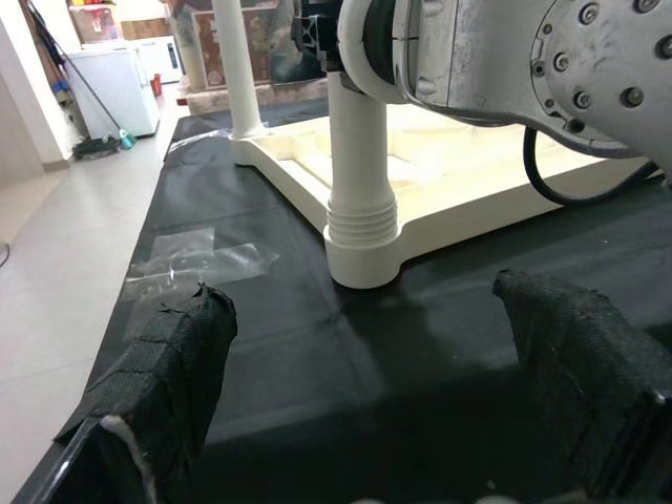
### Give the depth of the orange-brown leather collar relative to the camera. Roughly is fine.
This image doesn't seem to have an orange-brown leather collar in it.

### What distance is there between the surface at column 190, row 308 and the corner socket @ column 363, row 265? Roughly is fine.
208 millimeters

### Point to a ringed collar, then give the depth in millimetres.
column 361, row 226, 280 millimeters

